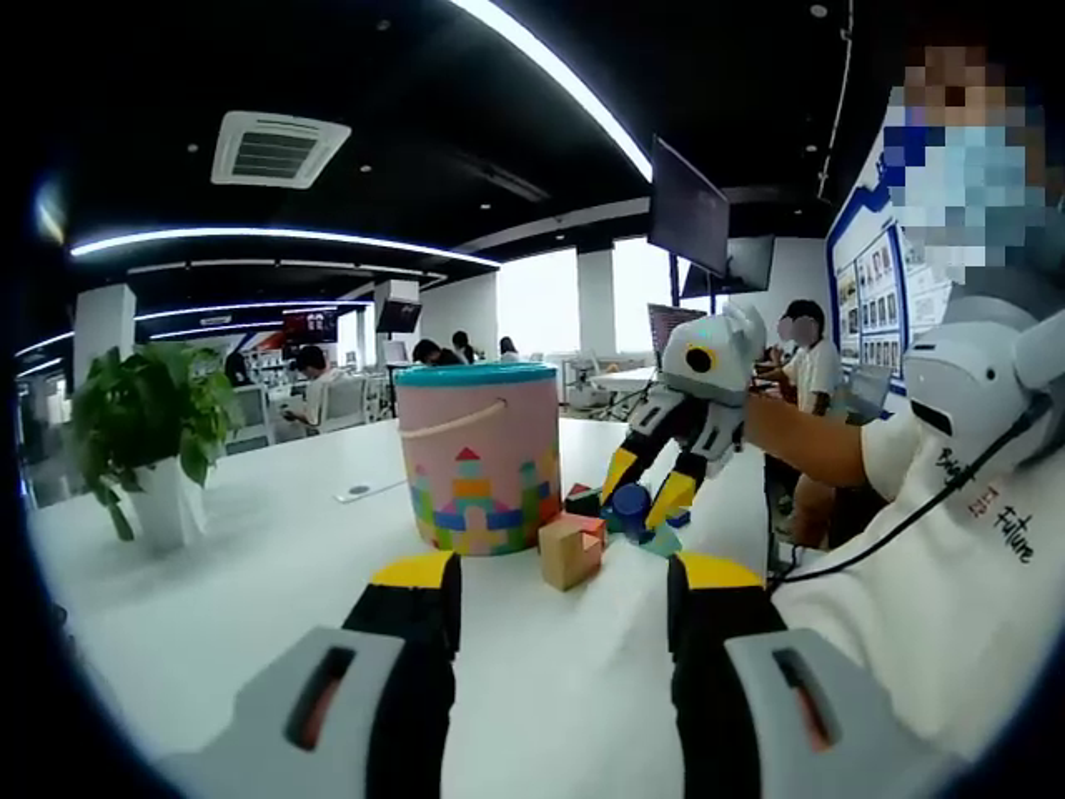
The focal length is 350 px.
Prompt: Grasp planning: width of the pink toy bucket, in centimeters? Digits only.
Response: 17.1

Prompt: Need depth of the pink toy bucket from the camera. Give it in centimeters. Digits only.
Response: 33.5

